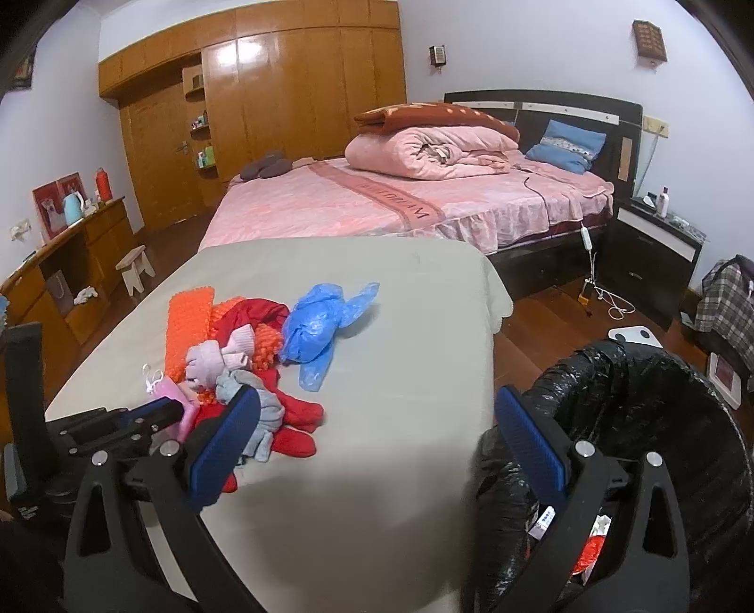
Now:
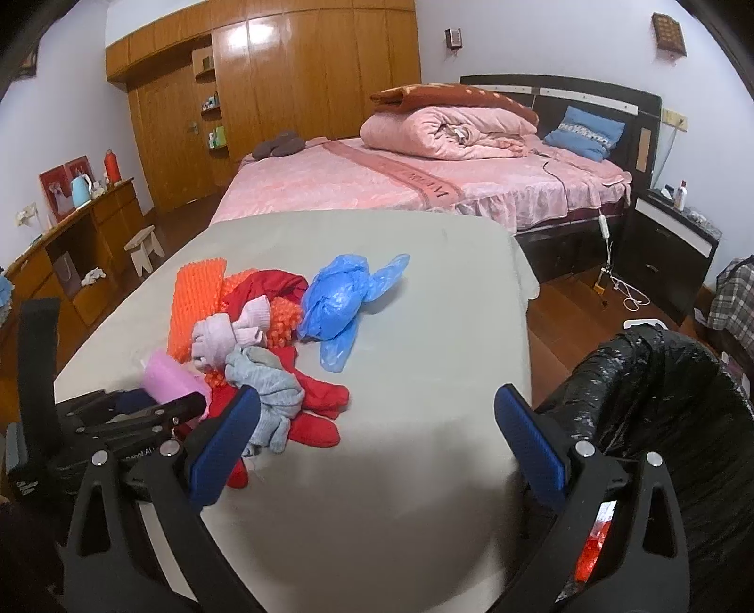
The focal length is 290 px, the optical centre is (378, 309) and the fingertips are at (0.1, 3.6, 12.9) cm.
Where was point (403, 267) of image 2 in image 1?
[374, 295]
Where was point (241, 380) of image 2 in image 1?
[229, 399]
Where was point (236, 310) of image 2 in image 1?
[225, 337]
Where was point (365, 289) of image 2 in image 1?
[339, 316]
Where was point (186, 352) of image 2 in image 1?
[181, 373]
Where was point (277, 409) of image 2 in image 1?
[261, 423]
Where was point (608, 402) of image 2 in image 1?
[565, 416]
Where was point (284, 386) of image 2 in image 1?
[266, 404]
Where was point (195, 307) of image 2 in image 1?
[187, 332]
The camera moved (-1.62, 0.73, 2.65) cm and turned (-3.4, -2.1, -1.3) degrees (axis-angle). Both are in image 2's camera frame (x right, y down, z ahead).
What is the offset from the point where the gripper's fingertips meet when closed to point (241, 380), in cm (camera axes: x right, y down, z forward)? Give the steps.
In image 1: (229, 399)
Lens distortion: too large to triangulate
Estimated depth ~ 15.5 cm
Right of the camera ~ -8.2 cm
Down from the camera ~ 4.2 cm
From the fingertips = (right, down, depth) - fingertips = (-8.2, 4.2, 15.5) - (0.1, 3.6, 12.9) = (-8.3, 0.6, 2.6) cm
Between the fingers? no
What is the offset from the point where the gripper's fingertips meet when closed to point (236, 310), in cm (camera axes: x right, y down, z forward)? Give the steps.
In image 1: (225, 337)
Lens distortion: too large to triangulate
Estimated depth ~ 24.1 cm
Right of the camera ~ -12.9 cm
Down from the camera ~ 0.1 cm
From the fingertips = (right, down, depth) - fingertips = (-12.9, 0.1, 24.1) - (0.1, 3.6, 12.9) = (-13.0, -3.5, 11.2) cm
Between the fingers? no
